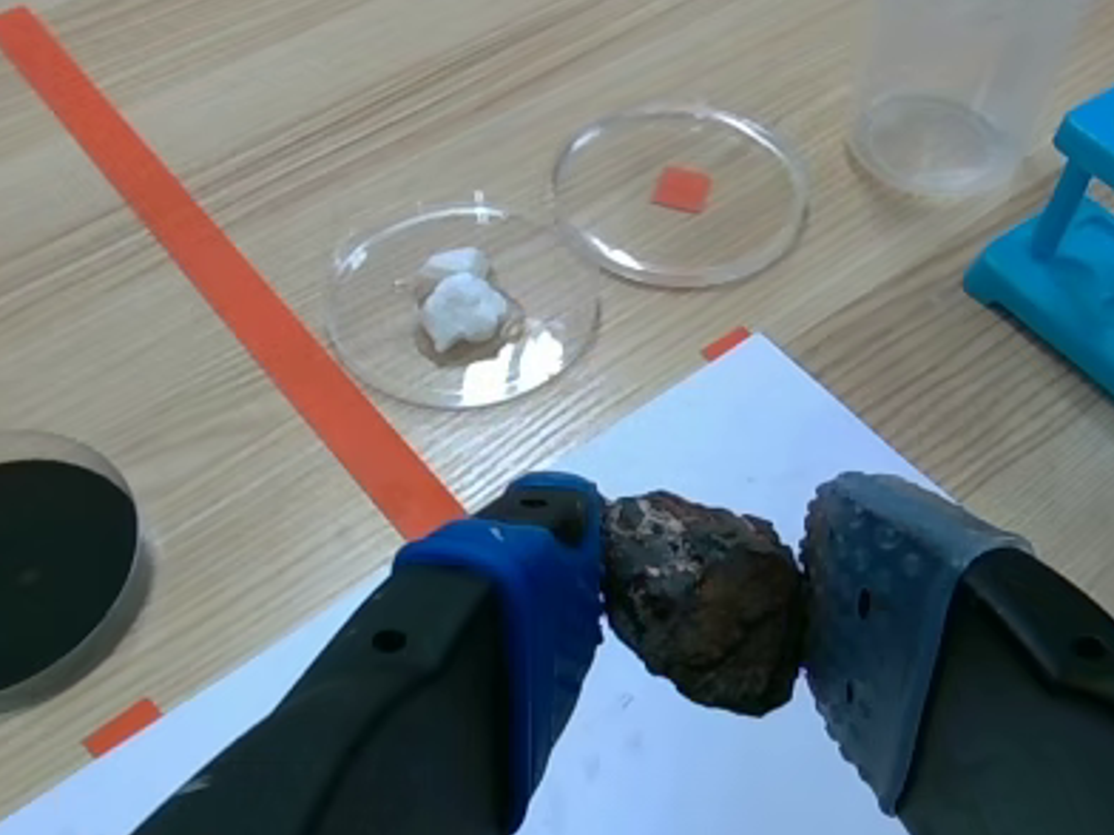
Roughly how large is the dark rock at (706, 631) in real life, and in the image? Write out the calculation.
Physical size ≈ 2.6 cm
Edge pixels: (706, 506), (706, 705)
Size in pixels = 705 − 506 = 199 px
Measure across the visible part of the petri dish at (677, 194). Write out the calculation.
Physical size ≈ 9.4 cm
Edge pixels: (555, 197), (808, 197)
Size in pixels = 808 − 555 = 253 px
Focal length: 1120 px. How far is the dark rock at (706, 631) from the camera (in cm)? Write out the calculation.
Distance = focal length × physical size ÷ size in pixels = 1120 × 2.6 ÷ 199 = 14.6 cm
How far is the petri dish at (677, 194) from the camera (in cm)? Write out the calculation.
Distance = focal length × physical size ÷ size in pixels = 1120 × 9.4 ÷ 253 = 41.6 cm
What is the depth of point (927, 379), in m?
0.37
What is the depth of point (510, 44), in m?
0.46
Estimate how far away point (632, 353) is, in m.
0.37
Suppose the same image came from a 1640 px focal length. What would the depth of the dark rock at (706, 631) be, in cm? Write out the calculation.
Distance = focal length × physical size ÷ size in pixels = 1640 × 2.6 ÷ 199 = 21.4 cm
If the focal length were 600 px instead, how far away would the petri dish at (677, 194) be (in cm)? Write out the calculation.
Distance = focal length × physical size ÷ size in pixels = 600 × 9.4 ÷ 253 = 22.3 cm
